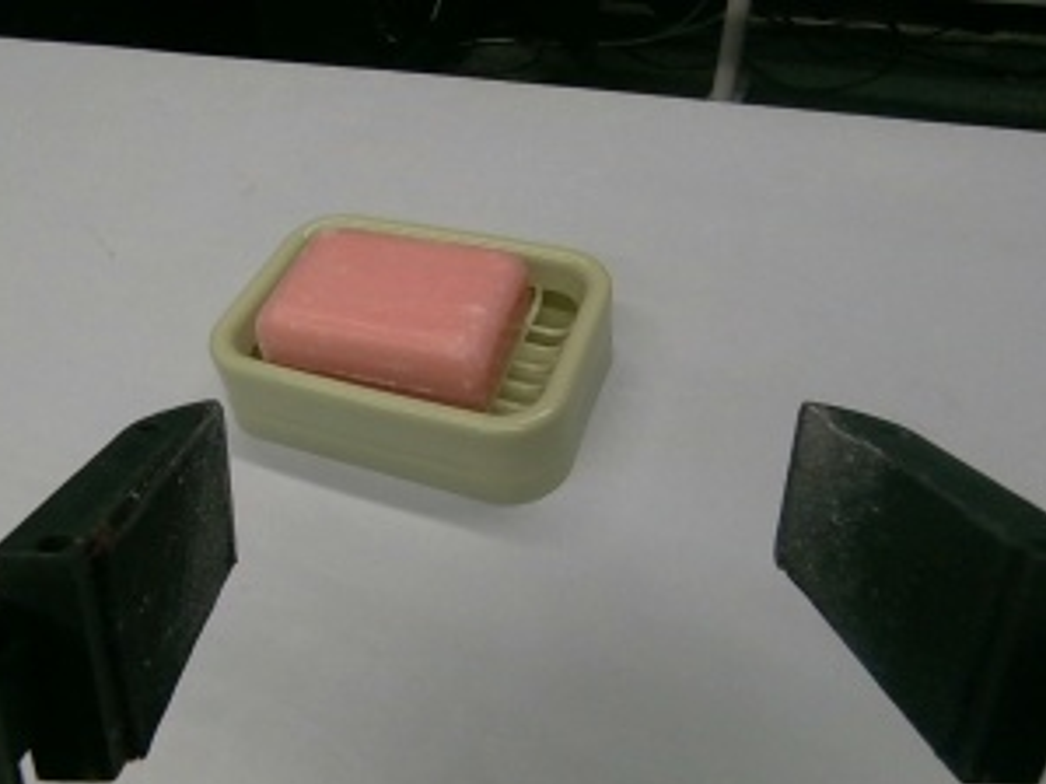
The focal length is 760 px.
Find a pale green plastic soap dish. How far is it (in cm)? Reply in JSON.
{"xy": [491, 453], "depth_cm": 21.8}
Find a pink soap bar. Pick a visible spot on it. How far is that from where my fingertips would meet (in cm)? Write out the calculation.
Where the fingertips would meet: at (503, 463), depth ≈ 11.2 cm
Pink soap bar: at (397, 309), depth ≈ 23.1 cm
Forward = object depth - fingertip depth = 23.1 - 11.2 = 11.9 cm
Right of the fingertips ≈ -2.3 cm
Down from the fingertips ≈ -4.0 cm
Total distance = sqrt(forward^2 + right^2 + down^2) = sqrt(11.9^2 + (-2.3)^2 + (-4.0)^2) = 12.8 cm
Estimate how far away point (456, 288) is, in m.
0.233
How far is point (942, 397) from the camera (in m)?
0.241
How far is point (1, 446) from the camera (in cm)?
27.6
